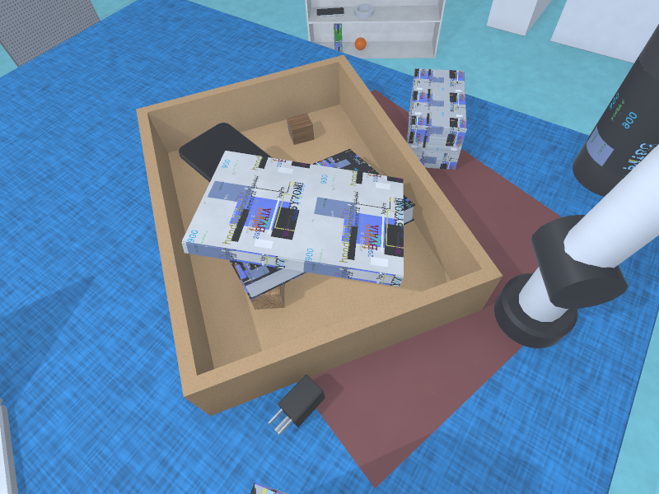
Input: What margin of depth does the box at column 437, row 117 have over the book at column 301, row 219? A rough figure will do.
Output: 10 cm
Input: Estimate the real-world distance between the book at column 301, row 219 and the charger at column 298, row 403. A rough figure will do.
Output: 17 cm
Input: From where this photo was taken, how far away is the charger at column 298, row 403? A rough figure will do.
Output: 37 cm
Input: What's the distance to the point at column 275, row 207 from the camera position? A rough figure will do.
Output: 41 cm
